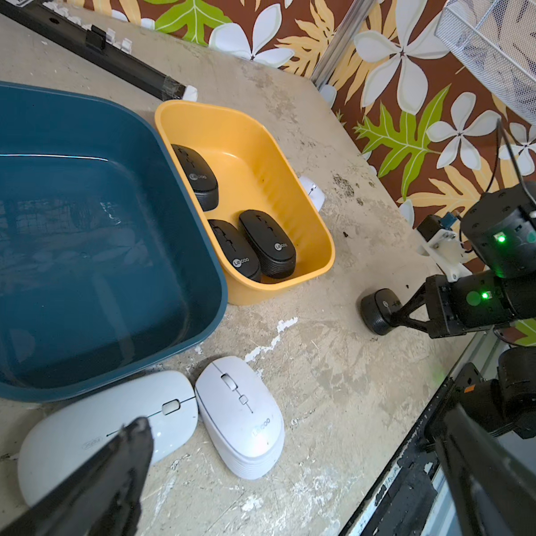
Across and up/down, how far is the yellow box near (250, 135) from where the TCP is pointing (mm)? left 78 / up 47
how far till the fingertips are even with the yellow box near (250, 135)
Answer in mm. 401
How far away does the blue box near (64, 233) sit from the point where this was shot (mm)? 269
Lateral shift needed to align the end effector with the blue box near (64, 233) (mm)? left 215
